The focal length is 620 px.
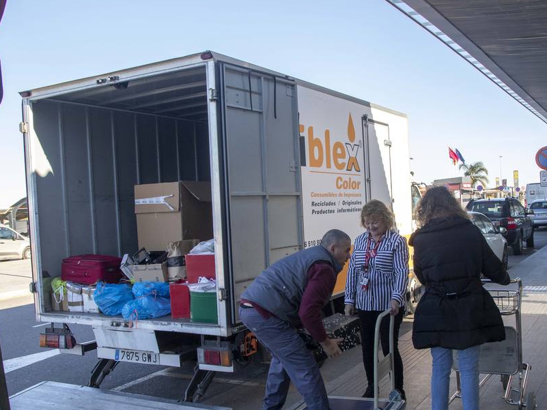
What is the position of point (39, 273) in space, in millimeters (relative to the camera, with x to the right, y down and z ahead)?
(-2465, 733, 6604)

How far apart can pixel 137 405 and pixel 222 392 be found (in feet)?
3.48

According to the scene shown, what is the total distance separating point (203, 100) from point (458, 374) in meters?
4.40

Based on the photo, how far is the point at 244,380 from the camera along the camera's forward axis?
6754 mm

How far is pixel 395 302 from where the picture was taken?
4819 mm

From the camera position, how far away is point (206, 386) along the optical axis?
566cm

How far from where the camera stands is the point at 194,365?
7447mm

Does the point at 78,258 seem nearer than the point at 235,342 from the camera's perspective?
No

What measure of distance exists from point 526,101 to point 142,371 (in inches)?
747

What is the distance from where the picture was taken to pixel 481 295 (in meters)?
4.23

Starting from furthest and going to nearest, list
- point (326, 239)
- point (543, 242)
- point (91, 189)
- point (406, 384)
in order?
point (543, 242) → point (91, 189) → point (406, 384) → point (326, 239)

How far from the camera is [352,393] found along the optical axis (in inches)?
225

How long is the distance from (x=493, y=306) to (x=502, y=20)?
8666 mm

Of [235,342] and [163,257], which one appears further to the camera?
[163,257]

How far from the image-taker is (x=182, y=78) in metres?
6.28

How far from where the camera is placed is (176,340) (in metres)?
5.83

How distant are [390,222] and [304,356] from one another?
1397 millimetres

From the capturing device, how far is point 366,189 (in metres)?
8.08

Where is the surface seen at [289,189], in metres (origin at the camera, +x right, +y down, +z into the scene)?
(0.17, -0.15, 6.32)

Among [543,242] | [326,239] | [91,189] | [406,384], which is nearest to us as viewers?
[326,239]

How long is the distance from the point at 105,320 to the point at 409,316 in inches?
200

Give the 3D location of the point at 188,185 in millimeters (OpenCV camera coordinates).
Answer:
(-926, -211, 6785)

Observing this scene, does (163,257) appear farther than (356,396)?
Yes
